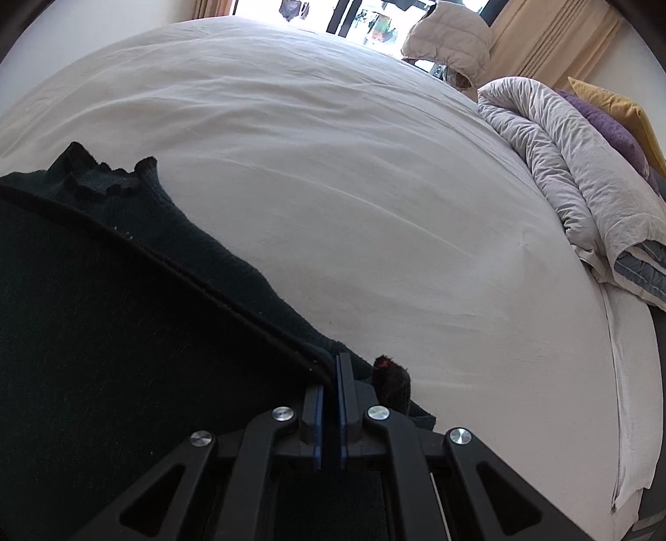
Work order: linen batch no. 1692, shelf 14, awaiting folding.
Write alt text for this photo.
A black gripper holds the edge of a dark cloth over a bed with a pale sheet.
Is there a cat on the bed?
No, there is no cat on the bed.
If I'm looking through this camera, how far away is the point at pixel [111, 317] (cm)? Digits only.
9.6
How far off is the point at pixel [111, 317] from the spot at pixel [327, 217] (cm)? Digits only.
16.2
Who's farther from the camera here, the bed sheet at pixel [351, 164] or the spot at pixel [250, 373]?
bed sheet at pixel [351, 164]
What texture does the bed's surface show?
Smooth fabric with soft wrinkles
From the spot at pixel [485, 321], how far is the bed sheet at pixel [351, 164] (cm)? Digits only.
19.7
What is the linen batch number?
No. 1692
